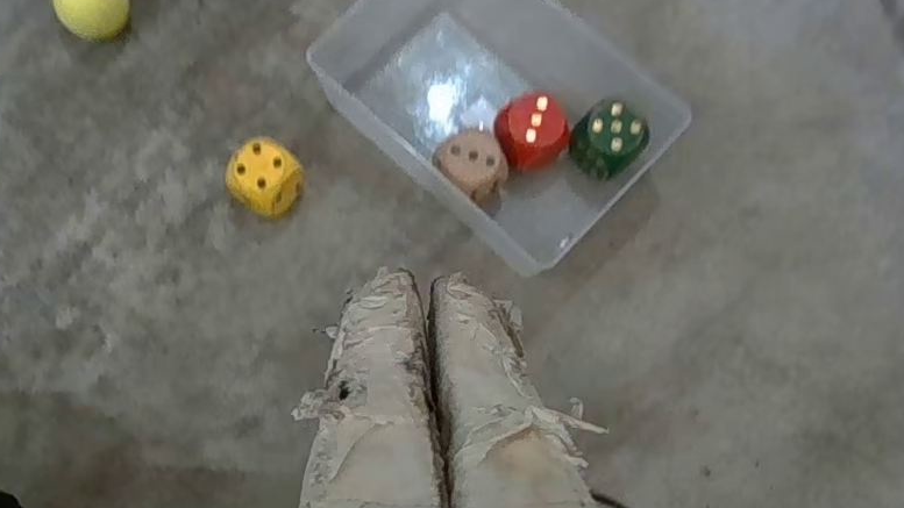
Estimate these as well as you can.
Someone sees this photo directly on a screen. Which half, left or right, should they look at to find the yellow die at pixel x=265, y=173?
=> Left.
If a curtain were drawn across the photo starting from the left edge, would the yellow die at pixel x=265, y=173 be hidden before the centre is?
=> Yes.
